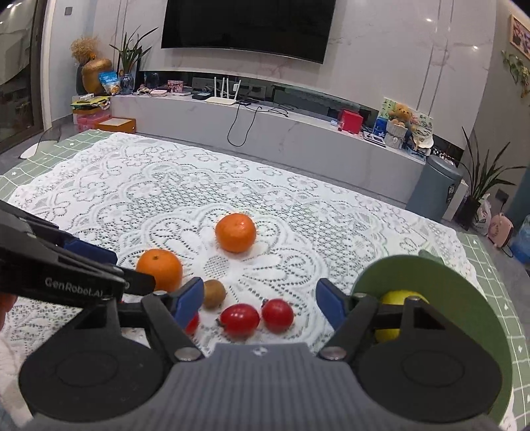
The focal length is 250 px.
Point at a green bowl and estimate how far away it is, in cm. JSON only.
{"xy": [444, 287], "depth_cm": 20.6}
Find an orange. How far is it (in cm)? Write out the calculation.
Position in the image: (234, 229)
Endpoints: (216, 238), (255, 228)
Size in the image = sqrt((255 - 216)^2 + (238 - 228)^2) = 40 px
Real size ≈ 4.6 cm
Distance from the camera = focal length * real size / size in the image = 250 * 4.6 / 40 = 28.8 cm
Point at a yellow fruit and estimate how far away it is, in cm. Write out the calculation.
Position in the image: (214, 289)
Endpoints: (214, 308), (215, 279)
Size in the image = sqrt((215 - 214)^2 + (308 - 279)^2) = 29 px
Real size ≈ 2.8 cm
Distance from the camera = focal length * real size / size in the image = 250 * 2.8 / 29 = 24.1 cm
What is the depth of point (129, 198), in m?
0.352
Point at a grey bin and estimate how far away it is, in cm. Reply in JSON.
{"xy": [439, 181], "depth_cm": 110.3}
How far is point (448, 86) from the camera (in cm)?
114.5
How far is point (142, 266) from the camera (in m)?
0.215
